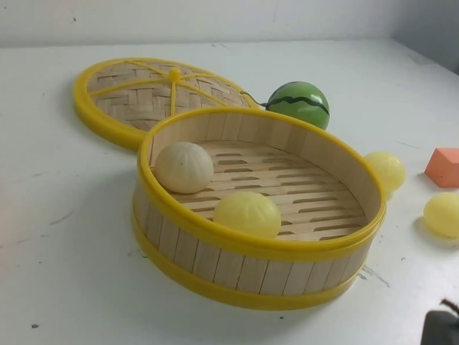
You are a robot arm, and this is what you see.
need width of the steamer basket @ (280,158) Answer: Approximately 20 cm
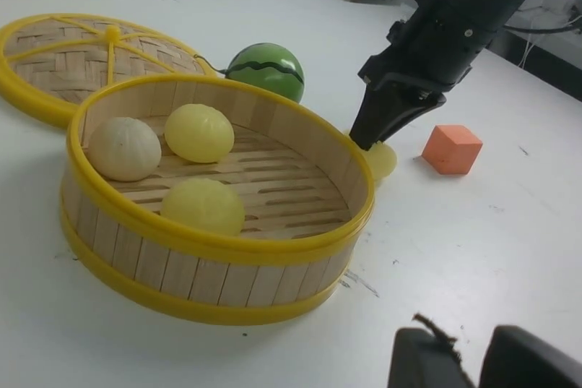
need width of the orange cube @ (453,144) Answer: Approximately 5 cm
